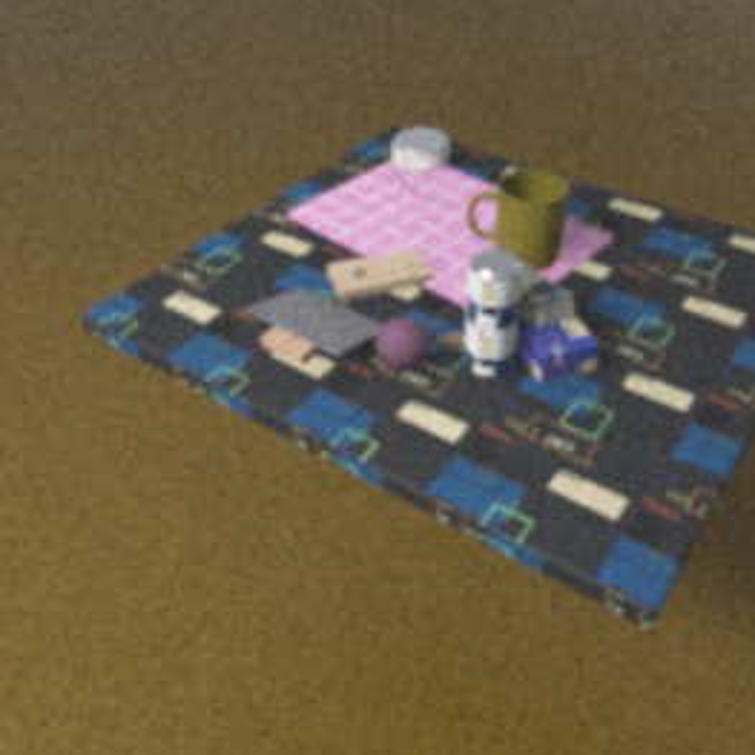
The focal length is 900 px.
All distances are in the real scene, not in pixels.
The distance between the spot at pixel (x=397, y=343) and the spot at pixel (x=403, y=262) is 0.20 m.
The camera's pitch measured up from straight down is 49°.
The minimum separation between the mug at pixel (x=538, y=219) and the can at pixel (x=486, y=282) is 0.15 m.
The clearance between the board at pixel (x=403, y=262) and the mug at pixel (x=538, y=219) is 0.07 m.
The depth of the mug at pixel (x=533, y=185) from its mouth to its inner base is 0.10 m.
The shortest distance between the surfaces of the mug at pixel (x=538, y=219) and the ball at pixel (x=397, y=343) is 0.19 m.
